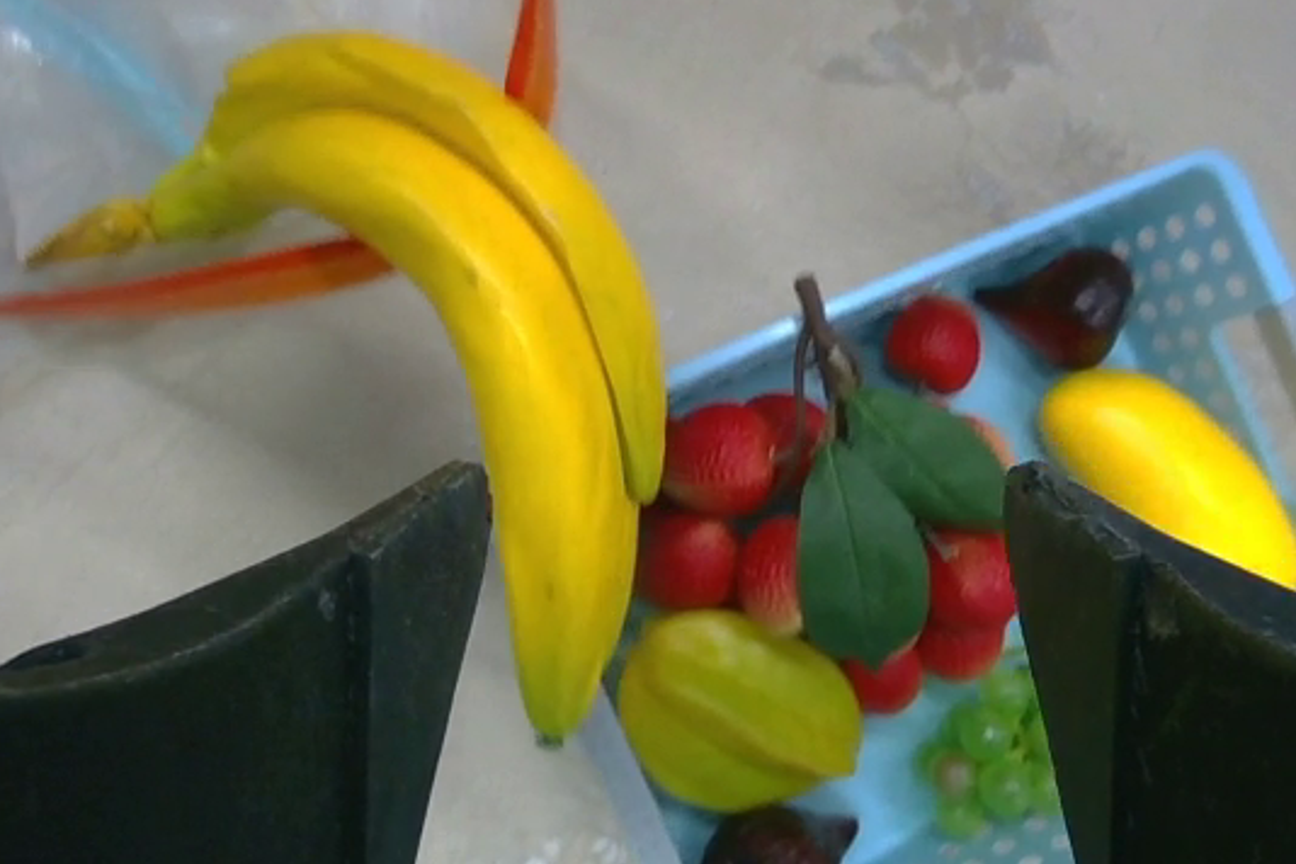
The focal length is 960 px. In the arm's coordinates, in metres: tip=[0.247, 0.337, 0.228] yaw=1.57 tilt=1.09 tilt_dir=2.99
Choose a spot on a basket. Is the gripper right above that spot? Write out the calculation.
Basket: at (1214, 302)
Going straight down, the gripper lands at: (650, 510)
Gap right in the image ≈ 0.233 m
Gap up in the image ≈ 0.085 m
Image right, in the arm's axes = (cos(yaw), sin(yaw)) = (cos(1.57), sin(1.57)) = (0.001, 1.000)
Image up, in the arm's axes = (-sin(yaw), cos(yaw)) = (-1.000, 0.001)
Move = gap right × image right + gap up × image up = 0.233 × (0.001, 1.000) + 0.085 × (-1.000, 0.001) = (-0.085, 0.233) m
Goal = tip + move = (0.247, 0.337) + (-0.085, 0.233) = (0.162, 0.570) m
Distance to move = √((-0.085)² + 0.233²) = 0.248 m
Lined up (within 0.02 m)? 0.248 ≥ 0.02, so no
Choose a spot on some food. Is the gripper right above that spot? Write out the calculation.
Food: at (1122, 430)
Going straight down, the gripper lands at: (650, 510)
Gap right in the image ≈ 0.194 m
Gap up in the image ≈ 0.035 m
Image right, in the arm's axes = (cos(yaw), sin(yaw)) = (cos(1.57), sin(1.57)) = (0.001, 1.000)
Image up, in the arm's axes = (-sin(yaw), cos(yaw)) = (-1.000, 0.001)
Move = gap right × image right + gap up × image up = 0.194 × (0.001, 1.000) + 0.035 × (-1.000, 0.001) = (-0.035, 0.194) m
Goal = tip + move = (0.247, 0.337) + (-0.035, 0.194) = (0.212, 0.531) m
Distance to move = √((-0.035)² + 0.194²) = 0.197 m
Lined up (within 0.02 m)? 0.197 ≥ 0.02, so no
